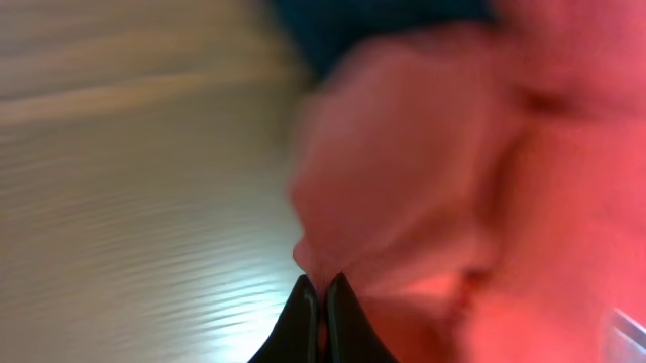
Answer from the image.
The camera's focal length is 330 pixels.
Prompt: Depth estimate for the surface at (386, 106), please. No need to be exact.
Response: Roughly 18cm

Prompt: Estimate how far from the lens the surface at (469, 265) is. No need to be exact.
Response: Roughly 18cm

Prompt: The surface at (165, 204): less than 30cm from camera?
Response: Yes

